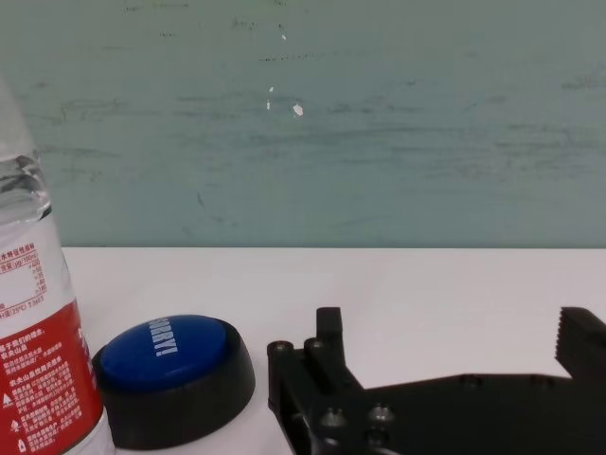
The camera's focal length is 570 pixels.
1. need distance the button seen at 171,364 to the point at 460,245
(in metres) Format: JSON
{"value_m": 0.289}
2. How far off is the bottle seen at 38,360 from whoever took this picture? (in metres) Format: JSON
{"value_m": 0.210}
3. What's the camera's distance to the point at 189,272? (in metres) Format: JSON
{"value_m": 0.493}
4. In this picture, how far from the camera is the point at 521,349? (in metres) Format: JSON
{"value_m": 0.329}
